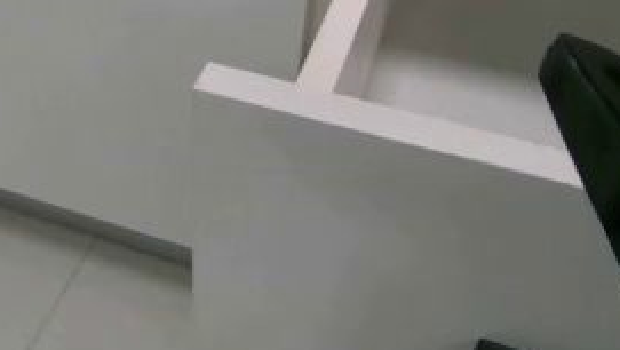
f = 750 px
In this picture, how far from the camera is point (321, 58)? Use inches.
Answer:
14.6 inches.
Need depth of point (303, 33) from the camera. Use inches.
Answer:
20.6 inches.
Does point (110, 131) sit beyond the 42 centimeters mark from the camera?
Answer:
Yes.
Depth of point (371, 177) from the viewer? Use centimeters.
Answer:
29.5 centimeters.
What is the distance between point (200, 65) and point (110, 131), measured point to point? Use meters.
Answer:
0.124 meters.
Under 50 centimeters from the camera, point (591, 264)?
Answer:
Yes.
